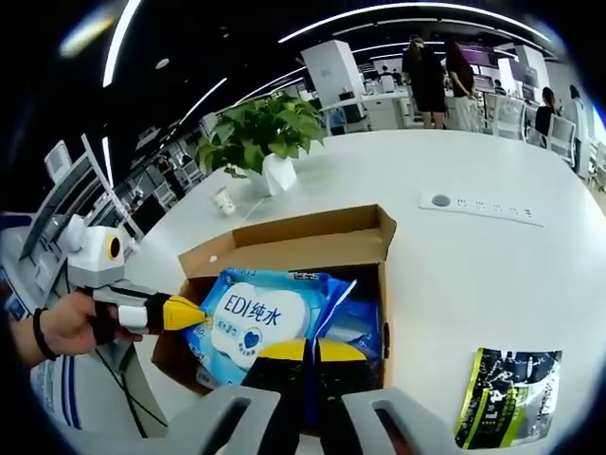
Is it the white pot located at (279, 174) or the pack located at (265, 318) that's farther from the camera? the white pot
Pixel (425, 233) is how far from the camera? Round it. 12 inches
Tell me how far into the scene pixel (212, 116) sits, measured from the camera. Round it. 178 inches
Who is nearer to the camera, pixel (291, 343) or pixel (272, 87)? pixel (291, 343)
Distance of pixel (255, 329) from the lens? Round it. 6 inches
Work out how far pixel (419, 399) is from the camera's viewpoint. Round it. 5 inches
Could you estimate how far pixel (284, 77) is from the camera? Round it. 167 inches
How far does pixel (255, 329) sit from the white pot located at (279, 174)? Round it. 20 inches
